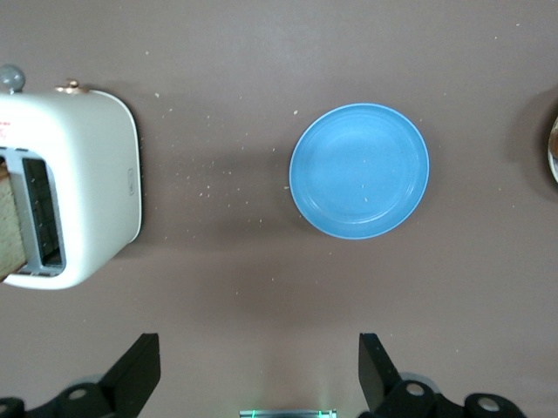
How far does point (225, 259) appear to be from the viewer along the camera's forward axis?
0.561 m

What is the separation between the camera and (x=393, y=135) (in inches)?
18.77

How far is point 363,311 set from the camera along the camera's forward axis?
23.23 inches

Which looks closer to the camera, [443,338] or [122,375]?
[122,375]

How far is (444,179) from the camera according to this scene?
1.663 feet

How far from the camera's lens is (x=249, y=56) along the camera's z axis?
454mm

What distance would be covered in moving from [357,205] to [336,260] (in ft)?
0.338

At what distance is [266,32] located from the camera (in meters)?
0.444

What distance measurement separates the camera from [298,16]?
0.437 m

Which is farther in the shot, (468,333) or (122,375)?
(468,333)

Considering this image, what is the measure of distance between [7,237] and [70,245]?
5.9cm

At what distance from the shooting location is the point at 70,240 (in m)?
0.374

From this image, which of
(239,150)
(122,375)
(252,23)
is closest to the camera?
(122,375)

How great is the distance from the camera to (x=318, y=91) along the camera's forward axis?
0.468m

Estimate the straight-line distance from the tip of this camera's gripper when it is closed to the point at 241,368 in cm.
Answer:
53.8

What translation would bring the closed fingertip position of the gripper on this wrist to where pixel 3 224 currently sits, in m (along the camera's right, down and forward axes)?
(-0.281, -0.050, 0.186)

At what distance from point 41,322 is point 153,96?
47.2 centimetres

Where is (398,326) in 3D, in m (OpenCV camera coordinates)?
(0.207, 0.204, 0.600)

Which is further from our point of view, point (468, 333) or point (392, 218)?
point (468, 333)

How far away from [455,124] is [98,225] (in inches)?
19.48

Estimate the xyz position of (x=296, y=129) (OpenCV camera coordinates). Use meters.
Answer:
(0.021, -0.120, 0.486)

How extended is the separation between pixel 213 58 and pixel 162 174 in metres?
0.184

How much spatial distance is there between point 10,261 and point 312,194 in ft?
1.245

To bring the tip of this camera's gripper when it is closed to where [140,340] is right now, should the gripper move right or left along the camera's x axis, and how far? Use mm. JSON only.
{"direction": "left", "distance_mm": 50}

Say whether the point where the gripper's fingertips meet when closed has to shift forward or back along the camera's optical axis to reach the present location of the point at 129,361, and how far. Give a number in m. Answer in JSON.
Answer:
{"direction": "back", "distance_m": 0.041}

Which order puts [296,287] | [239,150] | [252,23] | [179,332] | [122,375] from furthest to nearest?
[179,332], [296,287], [239,150], [252,23], [122,375]

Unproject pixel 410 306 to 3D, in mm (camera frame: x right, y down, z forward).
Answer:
(222, 163, 584)
